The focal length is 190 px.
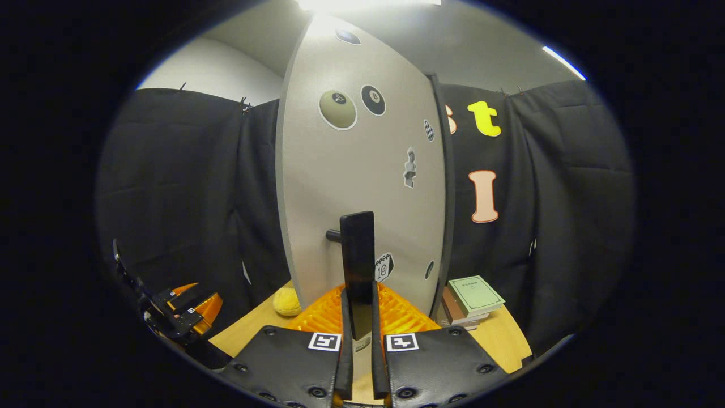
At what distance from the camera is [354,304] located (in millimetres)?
113

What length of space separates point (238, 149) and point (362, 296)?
3.703ft

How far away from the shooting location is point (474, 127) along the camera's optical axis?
2.560ft

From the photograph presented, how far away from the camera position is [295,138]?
0.115 m

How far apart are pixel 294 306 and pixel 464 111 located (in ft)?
4.549

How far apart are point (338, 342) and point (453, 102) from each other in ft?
3.872

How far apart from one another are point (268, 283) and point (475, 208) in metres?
1.197

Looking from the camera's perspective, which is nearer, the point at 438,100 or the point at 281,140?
the point at 281,140

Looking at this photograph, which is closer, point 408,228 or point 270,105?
point 408,228

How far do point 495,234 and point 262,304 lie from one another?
125.4cm

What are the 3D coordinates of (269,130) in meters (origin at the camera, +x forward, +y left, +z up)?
(0.856, 0.546, 0.509)

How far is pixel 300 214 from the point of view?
0.122 metres

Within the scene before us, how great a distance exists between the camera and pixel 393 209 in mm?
217

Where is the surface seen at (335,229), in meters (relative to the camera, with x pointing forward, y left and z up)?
(0.148, 0.023, -0.020)

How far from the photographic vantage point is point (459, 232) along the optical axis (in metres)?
0.836

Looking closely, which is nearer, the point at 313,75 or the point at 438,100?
the point at 313,75

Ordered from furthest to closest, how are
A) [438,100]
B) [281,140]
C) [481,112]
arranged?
[481,112]
[438,100]
[281,140]

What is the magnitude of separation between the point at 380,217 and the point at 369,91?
170 mm

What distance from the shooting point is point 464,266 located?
84.5 cm

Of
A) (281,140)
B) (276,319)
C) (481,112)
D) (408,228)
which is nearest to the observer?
(281,140)

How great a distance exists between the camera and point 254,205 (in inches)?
32.93

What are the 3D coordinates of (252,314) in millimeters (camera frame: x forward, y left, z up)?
(544, 481, -525)

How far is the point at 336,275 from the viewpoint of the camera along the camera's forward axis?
0.149 meters
